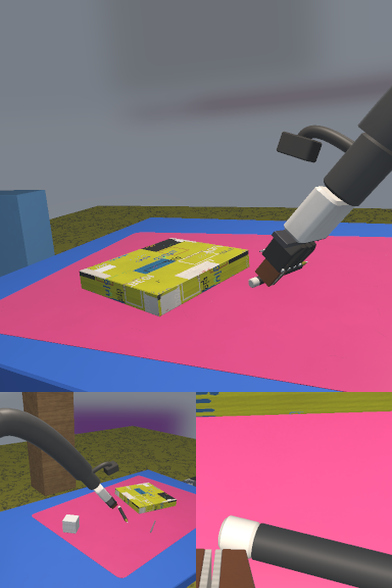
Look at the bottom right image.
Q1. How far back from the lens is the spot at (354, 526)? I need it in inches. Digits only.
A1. 6.1

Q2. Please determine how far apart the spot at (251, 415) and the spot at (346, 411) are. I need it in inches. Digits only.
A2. 1.2

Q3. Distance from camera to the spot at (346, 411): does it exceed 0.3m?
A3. No.

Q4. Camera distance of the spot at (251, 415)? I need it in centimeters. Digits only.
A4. 17.1

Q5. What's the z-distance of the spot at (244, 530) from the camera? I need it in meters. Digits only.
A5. 0.145

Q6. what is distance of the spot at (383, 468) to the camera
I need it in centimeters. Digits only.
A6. 16.1

